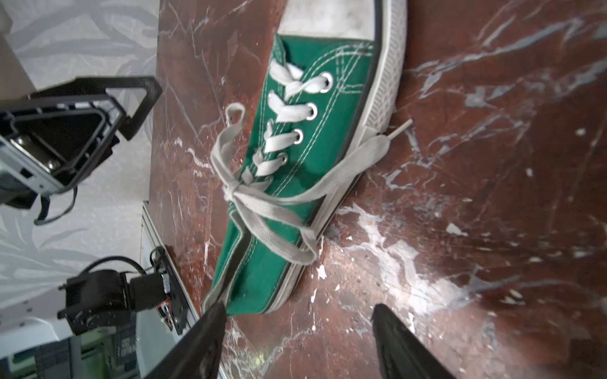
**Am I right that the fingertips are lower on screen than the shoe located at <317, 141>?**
Yes.

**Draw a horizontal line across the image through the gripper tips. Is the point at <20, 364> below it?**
Yes.

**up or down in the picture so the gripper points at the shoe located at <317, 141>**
Up, in the image.

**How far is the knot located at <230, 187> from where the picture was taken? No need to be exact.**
14 cm from the camera.

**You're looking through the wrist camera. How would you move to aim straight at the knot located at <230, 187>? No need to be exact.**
Translate 4 cm to the left and 3 cm up.

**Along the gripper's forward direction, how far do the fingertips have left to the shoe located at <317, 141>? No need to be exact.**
Still 7 cm.

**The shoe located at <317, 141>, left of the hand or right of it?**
Should be right.

